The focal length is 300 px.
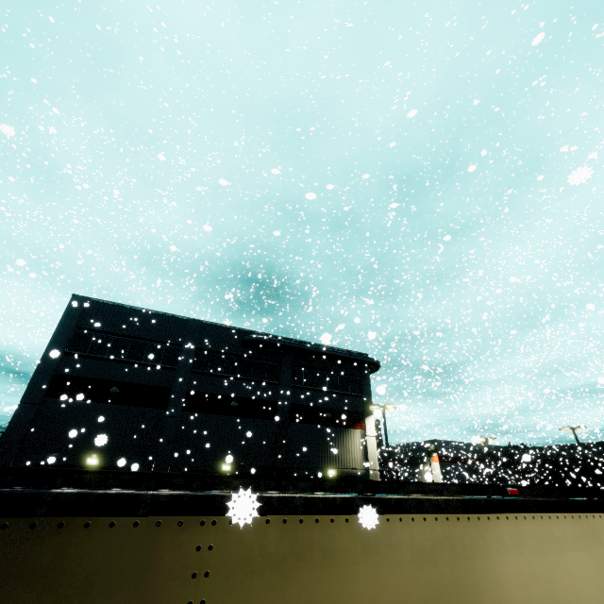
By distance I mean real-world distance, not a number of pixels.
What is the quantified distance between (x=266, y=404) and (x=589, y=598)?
22.3 meters

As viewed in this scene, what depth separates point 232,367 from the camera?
24047mm

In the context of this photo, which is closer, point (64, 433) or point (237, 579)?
point (237, 579)

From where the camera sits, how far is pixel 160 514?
177 centimetres

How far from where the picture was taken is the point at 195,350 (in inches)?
919

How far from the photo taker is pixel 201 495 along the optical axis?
1890 mm

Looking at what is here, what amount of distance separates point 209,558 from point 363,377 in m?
27.9

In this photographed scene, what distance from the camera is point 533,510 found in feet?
9.48

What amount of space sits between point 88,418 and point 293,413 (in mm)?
13772

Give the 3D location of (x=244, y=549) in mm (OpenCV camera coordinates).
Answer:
(-352, 1528, 1863)

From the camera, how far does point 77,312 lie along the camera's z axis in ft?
69.1

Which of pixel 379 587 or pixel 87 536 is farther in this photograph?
pixel 379 587

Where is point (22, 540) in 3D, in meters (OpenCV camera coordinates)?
(-1.41, 1.20, 1.52)

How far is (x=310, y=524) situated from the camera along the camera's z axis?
2074mm

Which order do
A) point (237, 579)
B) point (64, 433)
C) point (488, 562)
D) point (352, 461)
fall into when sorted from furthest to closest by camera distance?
point (352, 461)
point (64, 433)
point (488, 562)
point (237, 579)

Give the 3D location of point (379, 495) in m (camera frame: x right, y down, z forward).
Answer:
(0.61, 1.51, 2.36)

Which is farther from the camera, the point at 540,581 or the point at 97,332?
the point at 97,332

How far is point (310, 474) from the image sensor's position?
74.0ft

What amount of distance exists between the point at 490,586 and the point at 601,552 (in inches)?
64.4

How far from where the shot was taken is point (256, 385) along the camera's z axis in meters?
24.0

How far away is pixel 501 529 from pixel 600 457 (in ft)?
225

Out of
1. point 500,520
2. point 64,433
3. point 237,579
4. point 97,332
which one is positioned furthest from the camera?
point 97,332

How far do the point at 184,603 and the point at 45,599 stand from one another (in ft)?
2.16
